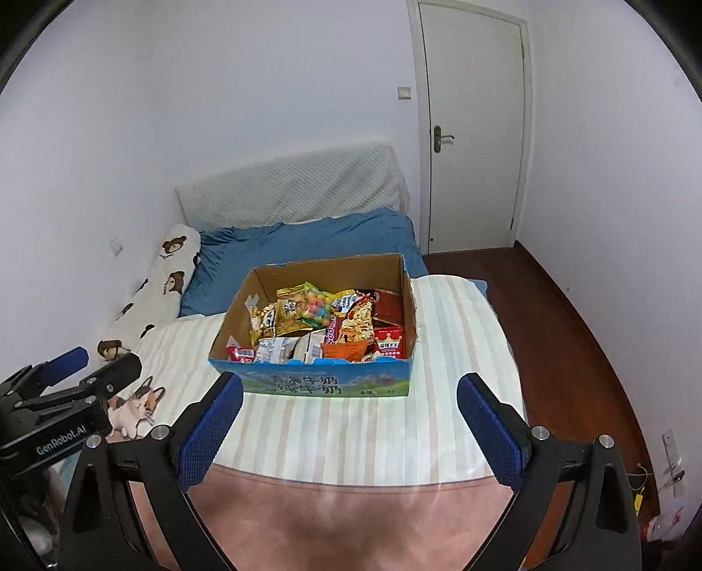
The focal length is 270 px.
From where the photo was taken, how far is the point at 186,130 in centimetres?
146.5

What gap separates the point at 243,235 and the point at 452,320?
1.778m

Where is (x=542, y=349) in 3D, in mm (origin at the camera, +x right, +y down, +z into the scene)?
(1178, 322, 1346)

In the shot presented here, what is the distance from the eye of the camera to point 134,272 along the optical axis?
1.295 m

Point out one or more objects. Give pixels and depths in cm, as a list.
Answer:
- white door (474, 132): 154.8 cm

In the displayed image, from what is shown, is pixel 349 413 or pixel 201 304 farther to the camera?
pixel 201 304

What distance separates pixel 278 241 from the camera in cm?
179.9

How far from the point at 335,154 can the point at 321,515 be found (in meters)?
1.956

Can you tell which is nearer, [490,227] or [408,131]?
[408,131]

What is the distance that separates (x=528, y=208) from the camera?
1.825 meters

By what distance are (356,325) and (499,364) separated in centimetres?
29.8

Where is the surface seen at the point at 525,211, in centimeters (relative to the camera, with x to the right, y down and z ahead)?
(147.3, -72.7, 186.8)

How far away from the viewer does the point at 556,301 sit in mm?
1604

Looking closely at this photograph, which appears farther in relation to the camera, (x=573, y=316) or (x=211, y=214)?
(x=211, y=214)

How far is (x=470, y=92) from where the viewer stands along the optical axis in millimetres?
1342

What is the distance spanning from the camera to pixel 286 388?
0.476m

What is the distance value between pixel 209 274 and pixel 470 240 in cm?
205.0

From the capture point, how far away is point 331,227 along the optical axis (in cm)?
187.8
